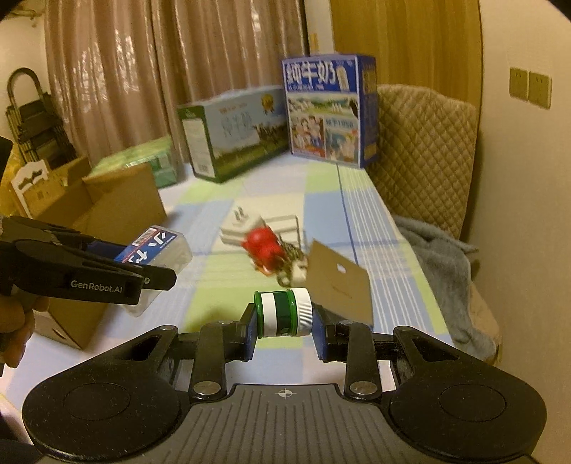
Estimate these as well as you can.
Which is further off, the surface at (451, 248) or the surface at (260, 58)? Use a full sentence.

For the surface at (451, 248) versus the surface at (260, 58), the deeper object is the surface at (260, 58).

Which is further off, the surface at (78, 344) or the surface at (249, 42)? Use a full sentence.

For the surface at (78, 344) versus the surface at (249, 42), the deeper object is the surface at (249, 42).

Which is further off, the surface at (132, 116) or the surface at (490, 314)? Use a full sentence.

For the surface at (132, 116) versus the surface at (490, 314), the deeper object is the surface at (132, 116).

Determine whether the surface at (194, 31) is positioned at a distance of less than 200 cm from the camera. True or false?

True

